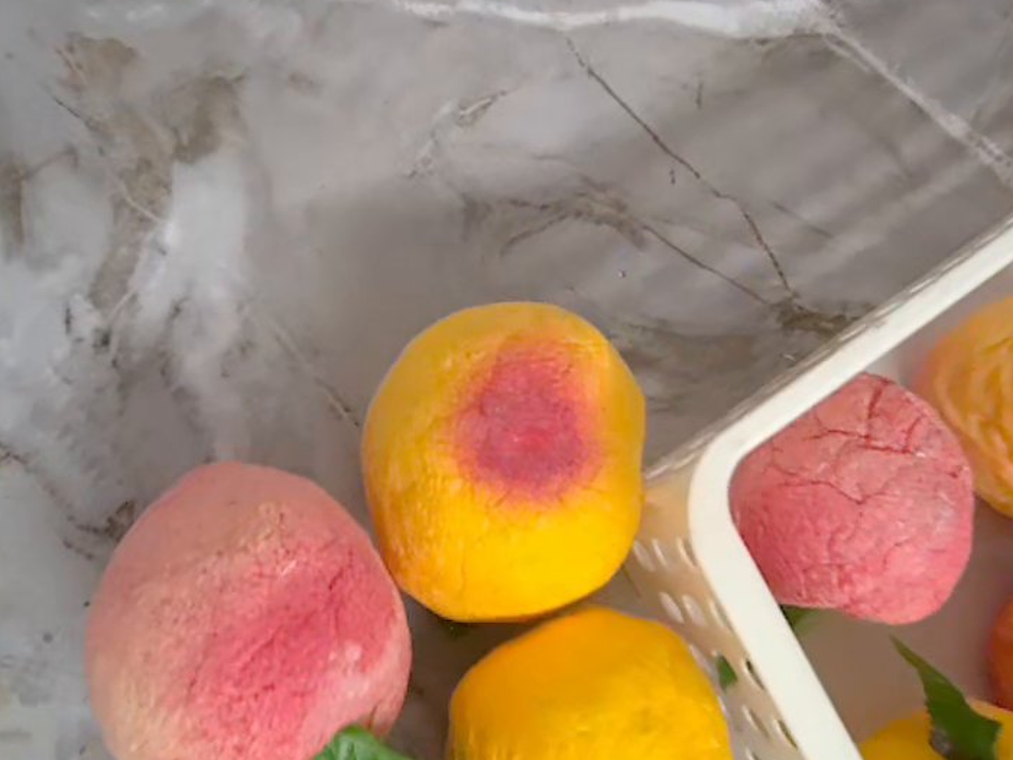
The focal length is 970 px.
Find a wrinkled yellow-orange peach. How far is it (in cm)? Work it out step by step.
Location: (506, 413)
Endpoints: (363, 463), (640, 463)
Size in pixels = 640 − 363 = 277 px
True size ≈ 6.2 cm
Depth = focal length × true size ÷ size in pixels = 970 × 6.2 ÷ 277 = 21.7 cm
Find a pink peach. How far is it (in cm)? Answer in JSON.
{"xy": [853, 497], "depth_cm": 23.3}
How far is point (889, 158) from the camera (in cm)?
32.0
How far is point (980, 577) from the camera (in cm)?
29.3
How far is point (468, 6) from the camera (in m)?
0.292
